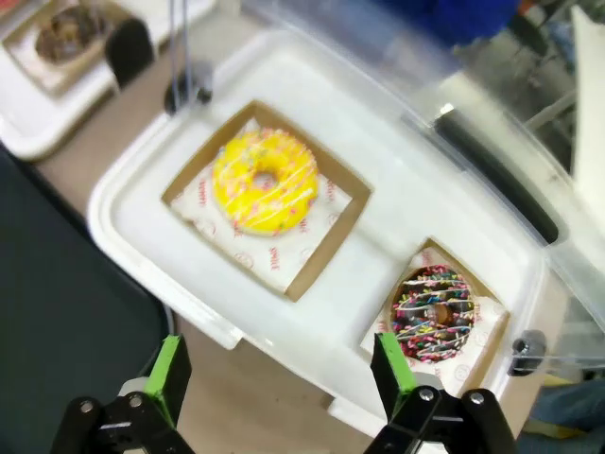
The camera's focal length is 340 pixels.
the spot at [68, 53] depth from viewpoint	0.273 m.
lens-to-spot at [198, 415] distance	0.265 m.
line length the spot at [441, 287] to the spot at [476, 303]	0.066 m.
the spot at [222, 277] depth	0.291 m.
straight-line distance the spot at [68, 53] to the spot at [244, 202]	0.272 m.
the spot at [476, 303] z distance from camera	0.322 m.
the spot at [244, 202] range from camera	0.275 m.
